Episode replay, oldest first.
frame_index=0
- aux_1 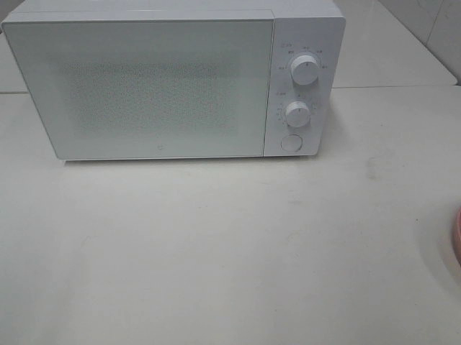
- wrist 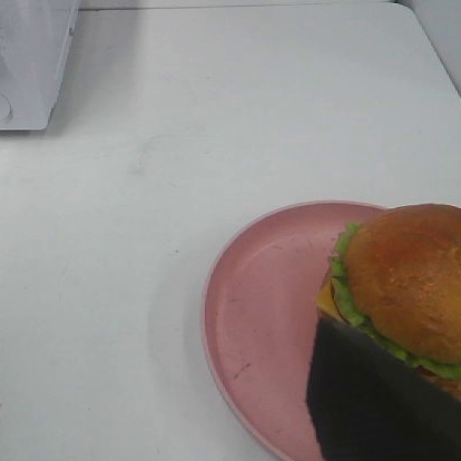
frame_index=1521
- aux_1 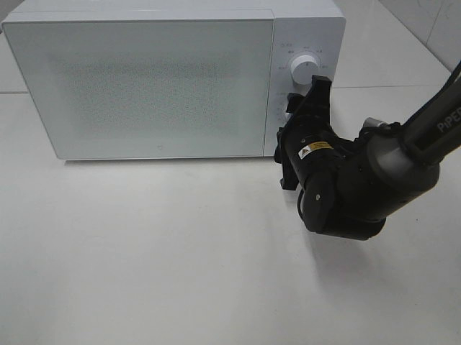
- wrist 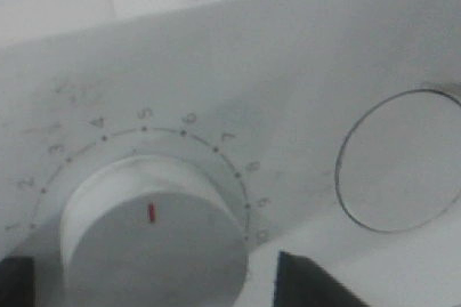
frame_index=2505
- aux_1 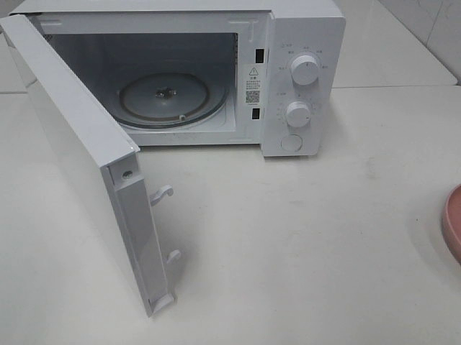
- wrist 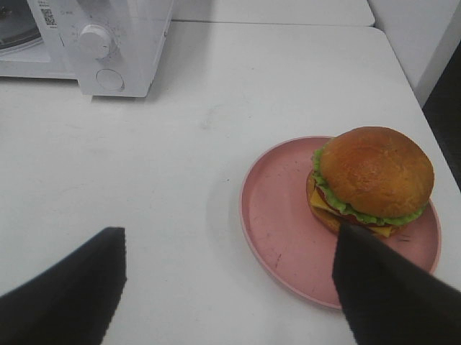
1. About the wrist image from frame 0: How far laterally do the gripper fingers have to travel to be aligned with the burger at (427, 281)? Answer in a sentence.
That's 15.5 cm right.
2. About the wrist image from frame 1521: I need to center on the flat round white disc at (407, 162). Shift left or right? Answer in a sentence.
I'm going with right.
